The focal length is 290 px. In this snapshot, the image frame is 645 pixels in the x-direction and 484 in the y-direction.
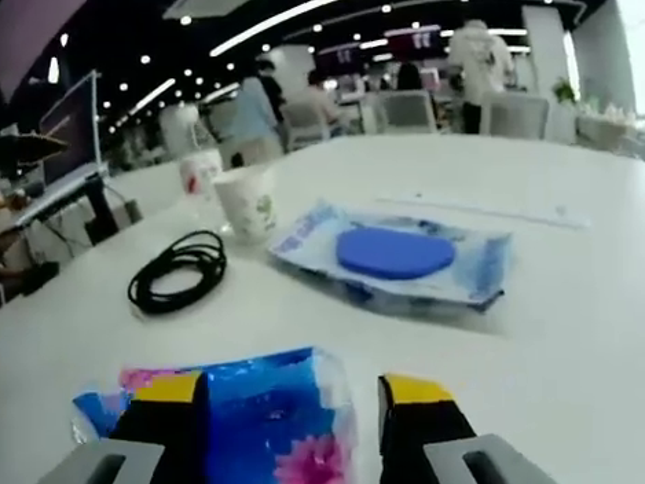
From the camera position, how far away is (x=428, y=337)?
0.531ft

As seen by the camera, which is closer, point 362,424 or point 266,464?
point 266,464

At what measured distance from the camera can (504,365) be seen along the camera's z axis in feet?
0.422

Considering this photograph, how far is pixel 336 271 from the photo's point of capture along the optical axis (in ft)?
0.750

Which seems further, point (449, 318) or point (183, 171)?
point (183, 171)

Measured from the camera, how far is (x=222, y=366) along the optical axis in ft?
0.521

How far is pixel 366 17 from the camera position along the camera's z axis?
13.408 feet

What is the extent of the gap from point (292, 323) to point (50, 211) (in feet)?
1.767

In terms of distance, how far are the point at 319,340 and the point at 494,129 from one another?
1443 mm

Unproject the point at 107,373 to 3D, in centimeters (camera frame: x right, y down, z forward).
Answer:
(-16.0, 10.0, 16.0)

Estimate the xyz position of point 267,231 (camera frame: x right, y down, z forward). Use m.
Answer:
(-0.062, -0.012, 0.324)

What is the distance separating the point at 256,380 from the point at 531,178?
0.488 meters

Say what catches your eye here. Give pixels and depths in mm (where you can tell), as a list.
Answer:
- blue flowery tissue pack (257, 436): 101 mm
- pouch (396, 256): 228 mm
- white table (586, 337)
- thin white strip (493, 213): 291 mm

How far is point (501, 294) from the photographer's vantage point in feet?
0.477

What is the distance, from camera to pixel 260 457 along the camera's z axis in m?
0.097

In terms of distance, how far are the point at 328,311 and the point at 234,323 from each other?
70 millimetres

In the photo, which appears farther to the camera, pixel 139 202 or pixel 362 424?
pixel 139 202

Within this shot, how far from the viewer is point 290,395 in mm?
103
